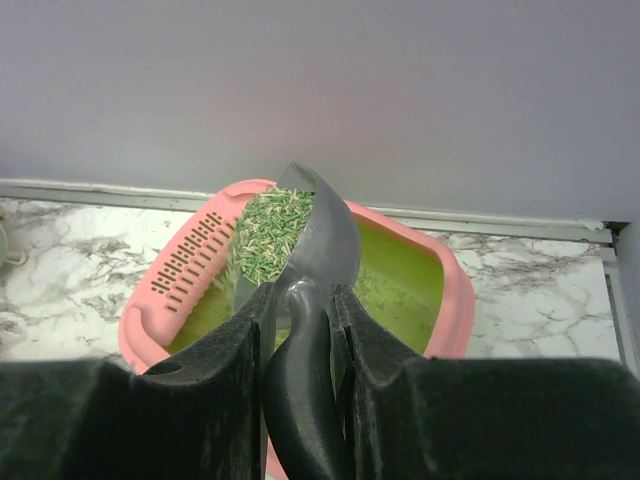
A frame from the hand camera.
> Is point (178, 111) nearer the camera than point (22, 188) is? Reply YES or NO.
YES
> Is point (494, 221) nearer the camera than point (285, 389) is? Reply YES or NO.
NO
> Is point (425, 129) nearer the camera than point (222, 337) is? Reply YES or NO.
NO
